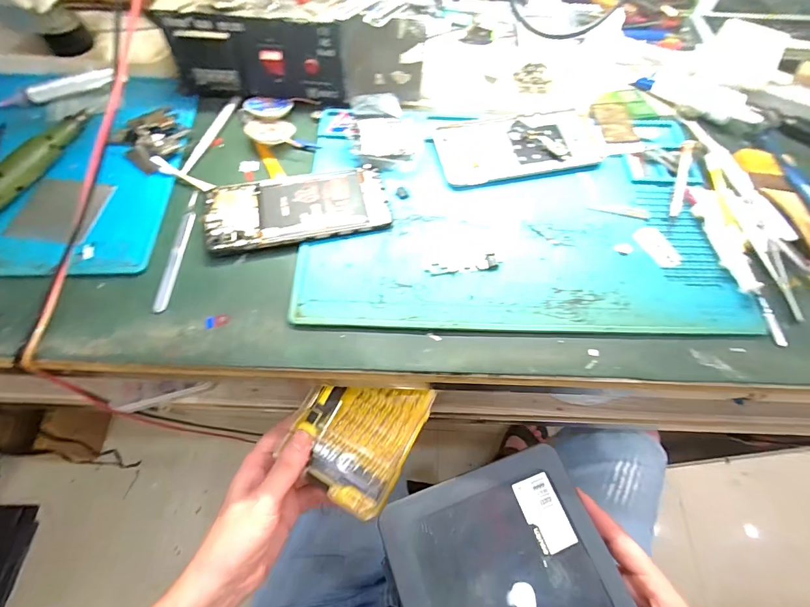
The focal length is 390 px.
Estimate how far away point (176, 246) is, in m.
0.32
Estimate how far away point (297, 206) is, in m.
0.34
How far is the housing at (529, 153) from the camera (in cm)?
39.1
